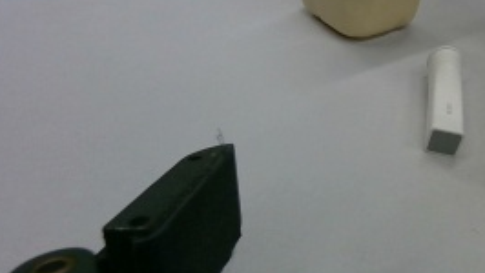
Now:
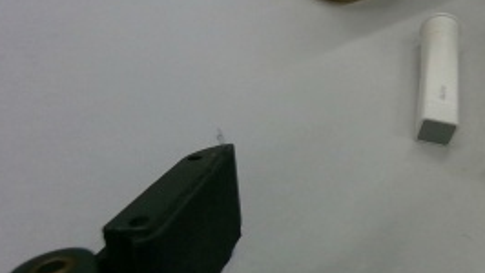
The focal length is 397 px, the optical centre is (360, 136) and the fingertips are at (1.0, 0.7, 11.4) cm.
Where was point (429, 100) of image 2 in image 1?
[437, 114]
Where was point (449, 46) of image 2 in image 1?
[453, 72]
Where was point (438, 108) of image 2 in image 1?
[445, 121]
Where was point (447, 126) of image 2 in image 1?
[454, 136]
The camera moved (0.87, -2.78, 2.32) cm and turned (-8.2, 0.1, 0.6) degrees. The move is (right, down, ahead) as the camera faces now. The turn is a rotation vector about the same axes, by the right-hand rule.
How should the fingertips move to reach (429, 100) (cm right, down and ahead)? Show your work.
In image 1: (437, 114)
Lens distortion: small
Without the rotation = (437, 114) rotated by (8.2, -0.1, -0.6) degrees = (437, 55)
Disparity in y = 55 − 100 = -45 px
Pixels from centre = 55 − 136 = -81 px
Depth = (focal length × move down − pixels from centre × move ahead) ÷ disparity = (397 × (-2.78) − (-81) × 2.32) ÷ (-45) = (-1103.66 − (-187.92)) ÷ (-45) = -915.74 ÷ (-45) = 20.3 cm
Right of the camera = (x − centre x) × depth ÷ focal length = (429 − 360) × 20.3 ÷ 397 = 3.5 cm
Down from the camera = (y − centre y) × depth ÷ focal length = (100 − 136) × 20.3 ÷ 397 = -1.8 cm
Offset = (right, down, depth) − fingertips = (3.5, -1.8, 20.3) − (1.0, 0.7, 11.4) = (2.5, -2.5, 8.9) cm
Would closing now pinch that exact spot? no
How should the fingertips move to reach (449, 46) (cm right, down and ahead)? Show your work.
In image 1: (453, 72)
Lens distortion: small
Without the rotation = (453, 72) rotated by (8.2, -0.1, -0.6) degrees = (454, 11)
Disparity in y = 11 − 46 = -35 px
Pixels from centre = 11 − 136 = -125 px
Depth = (focal length × move down − pixels from centre × move ahead) ÷ disparity = (397 × (-2.78) − (-125) × 2.32) ÷ (-35) = (-1103.66 − (-290)) ÷ (-35) = -813.66 ÷ (-35) = 23.2 cm
Right of the camera = (x − centre x) × depth ÷ focal length = (449 − 360) × 23.2 ÷ 397 = 5.2 cm
Down from the camera = (y − centre y) × depth ÷ focal length = (46 − 136) × 23.2 ÷ 397 = -5.3 cm
Offset = (right, down, depth) − fingertips = (5.2, -5.3, 23.2) − (1.0, 0.7, 11.4) = (4.2, -6.0, 11.8) cm
Would closing now pinch that exact spot? no
